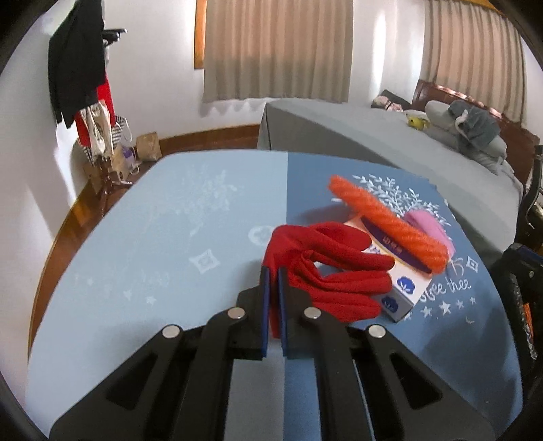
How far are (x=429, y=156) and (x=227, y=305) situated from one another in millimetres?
943

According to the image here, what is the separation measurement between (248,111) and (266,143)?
59.7cm

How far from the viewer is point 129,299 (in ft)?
0.495

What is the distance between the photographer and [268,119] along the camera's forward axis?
147.4 centimetres

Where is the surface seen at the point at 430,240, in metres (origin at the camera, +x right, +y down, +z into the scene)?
(0.143, 0.016, 0.150)

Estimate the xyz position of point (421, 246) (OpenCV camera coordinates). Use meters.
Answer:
(0.130, 0.021, 0.149)

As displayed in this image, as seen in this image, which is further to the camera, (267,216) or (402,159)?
(402,159)

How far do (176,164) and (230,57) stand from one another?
5.525 feet

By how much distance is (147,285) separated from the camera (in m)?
0.166

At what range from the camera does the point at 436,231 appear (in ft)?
0.693

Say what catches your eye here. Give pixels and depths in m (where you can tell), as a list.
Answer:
- red glove (333, 271)
- blue tablecloth (170, 237): 0.217 m

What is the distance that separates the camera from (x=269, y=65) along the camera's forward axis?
1562mm

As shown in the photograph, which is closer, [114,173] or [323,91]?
[114,173]

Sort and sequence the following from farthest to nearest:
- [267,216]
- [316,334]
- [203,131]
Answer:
[203,131] → [267,216] → [316,334]

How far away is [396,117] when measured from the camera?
156.5 centimetres

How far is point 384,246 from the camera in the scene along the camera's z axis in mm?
171

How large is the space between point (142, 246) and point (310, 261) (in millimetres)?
188

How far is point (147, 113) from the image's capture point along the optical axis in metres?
1.452
